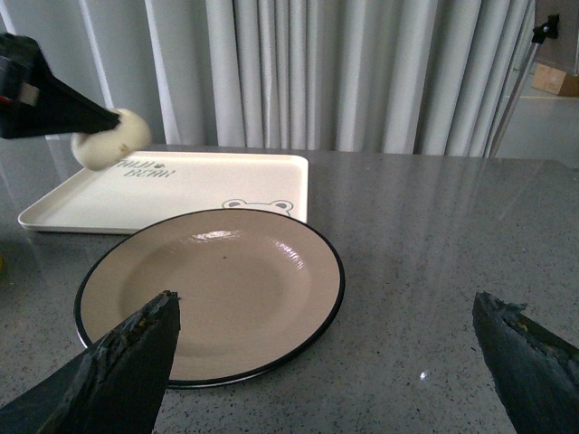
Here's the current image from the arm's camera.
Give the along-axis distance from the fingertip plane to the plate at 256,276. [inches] Still 7.7 in.
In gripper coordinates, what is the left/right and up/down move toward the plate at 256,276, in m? Move 0.040 m left and 0.148 m down.
